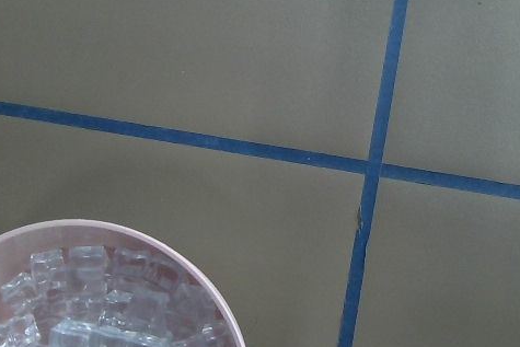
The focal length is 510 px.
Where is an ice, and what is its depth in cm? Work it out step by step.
Position in the image: (20, 293)
Edge pixels: (6, 304), (34, 284)
Size in pixels = √((34 - 6)² + (304 - 284)²) = 34 px
Physical size ≈ 2.2 cm
Distance from the camera = focal length × physical size / size in pixels = 510 × 2.2 / 34 = 33.0 cm
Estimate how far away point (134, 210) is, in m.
0.37
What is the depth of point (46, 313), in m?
0.32
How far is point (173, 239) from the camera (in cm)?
36.9
